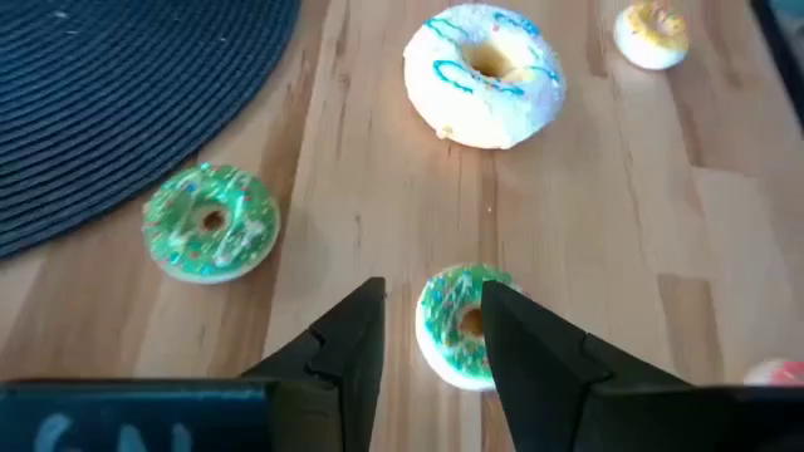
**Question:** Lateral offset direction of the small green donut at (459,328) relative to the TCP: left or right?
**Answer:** right

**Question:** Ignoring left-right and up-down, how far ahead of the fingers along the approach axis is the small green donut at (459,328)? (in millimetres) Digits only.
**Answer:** 38

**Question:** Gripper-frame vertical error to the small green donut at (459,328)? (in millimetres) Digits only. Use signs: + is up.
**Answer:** -34

